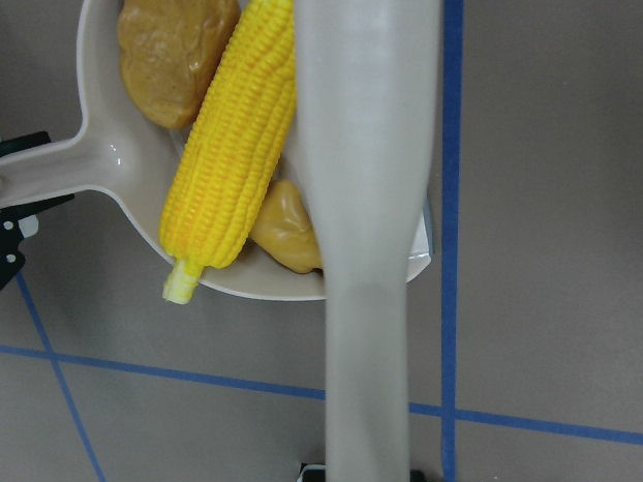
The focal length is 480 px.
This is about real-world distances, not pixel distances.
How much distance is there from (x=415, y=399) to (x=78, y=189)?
27.9cm

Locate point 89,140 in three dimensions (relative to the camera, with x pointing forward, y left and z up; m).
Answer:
(0.276, 0.134, 0.058)

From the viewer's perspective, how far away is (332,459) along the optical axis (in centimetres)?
13.3

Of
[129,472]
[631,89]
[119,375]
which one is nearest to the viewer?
[631,89]

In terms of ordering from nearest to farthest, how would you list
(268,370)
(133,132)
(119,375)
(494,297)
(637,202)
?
(637,202) → (133,132) → (494,297) → (268,370) → (119,375)

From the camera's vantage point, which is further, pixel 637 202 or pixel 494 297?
pixel 494 297

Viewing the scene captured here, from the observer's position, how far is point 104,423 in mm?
511

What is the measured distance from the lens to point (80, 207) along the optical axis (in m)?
0.390

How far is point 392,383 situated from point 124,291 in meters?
0.345

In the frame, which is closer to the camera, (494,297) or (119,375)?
(494,297)

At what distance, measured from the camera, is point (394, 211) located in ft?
0.408

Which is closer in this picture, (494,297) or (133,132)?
(133,132)

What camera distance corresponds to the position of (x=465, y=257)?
30.5cm

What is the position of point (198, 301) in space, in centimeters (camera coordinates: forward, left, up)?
(39.4, 10.1, -5.0)

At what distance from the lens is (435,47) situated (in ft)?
0.406

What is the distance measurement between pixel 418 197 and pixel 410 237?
0.036 ft

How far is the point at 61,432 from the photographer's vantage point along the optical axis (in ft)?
1.790

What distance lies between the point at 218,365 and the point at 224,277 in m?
0.144

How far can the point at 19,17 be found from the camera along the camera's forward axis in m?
0.330

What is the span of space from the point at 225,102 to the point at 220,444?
0.349 m

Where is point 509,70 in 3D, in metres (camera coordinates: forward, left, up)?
(0.252, -0.099, 0.090)

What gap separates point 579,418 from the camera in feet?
1.082

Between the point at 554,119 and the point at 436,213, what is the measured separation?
84 mm
